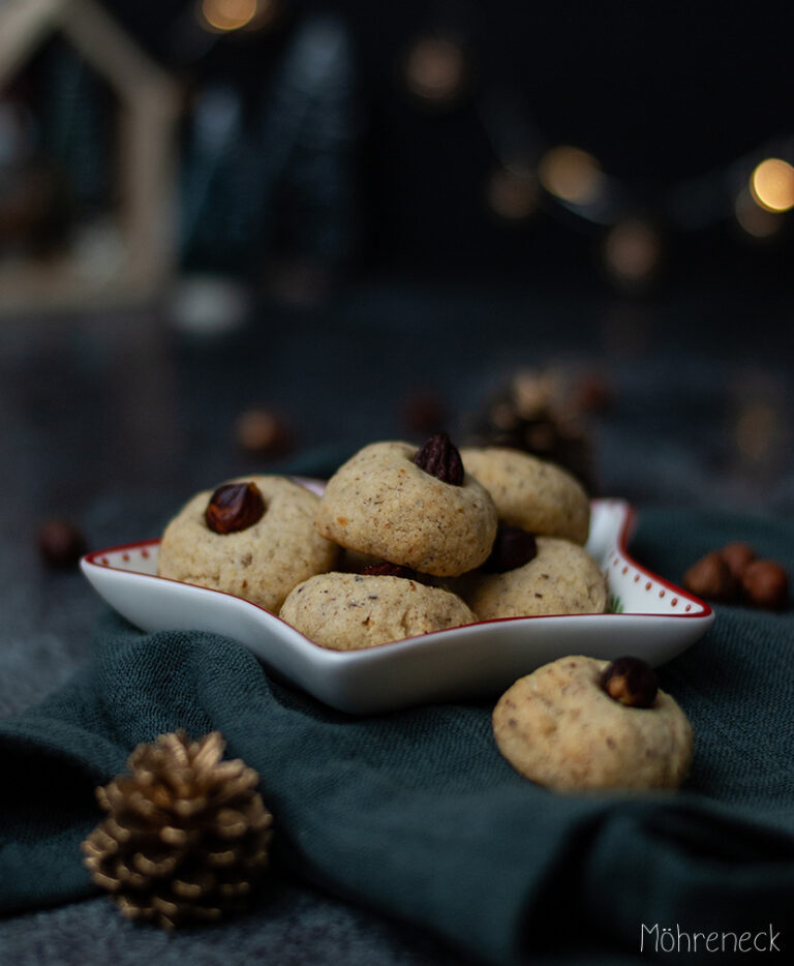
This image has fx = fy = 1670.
> Which one's nearer, the white ceramic dish at (422, 657) or the whole hazelnut at (711, 578)?
white ceramic dish
> Depth reading at the cookie at (588, 731), in inches?
13.4
> Which is further into the scene, point (344, 500) or the golden pine cone at (181, 832)?
point (344, 500)
> Is point (194, 594) at less than 21 inches from the camera? Write 1 for yes and 0 for no.
1
> Distance of point (299, 606) from the lens, in inches?
14.7
> In this picture, how far from the camera is point (395, 654), in inches?
13.8
